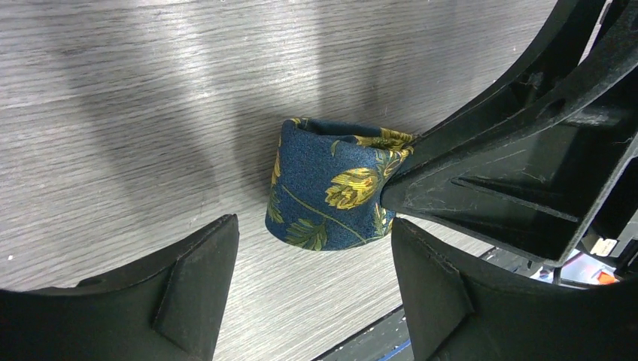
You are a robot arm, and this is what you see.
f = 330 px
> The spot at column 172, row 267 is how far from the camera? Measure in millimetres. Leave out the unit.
86
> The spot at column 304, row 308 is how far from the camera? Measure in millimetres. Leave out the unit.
231
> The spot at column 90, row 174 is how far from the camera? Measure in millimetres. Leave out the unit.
126
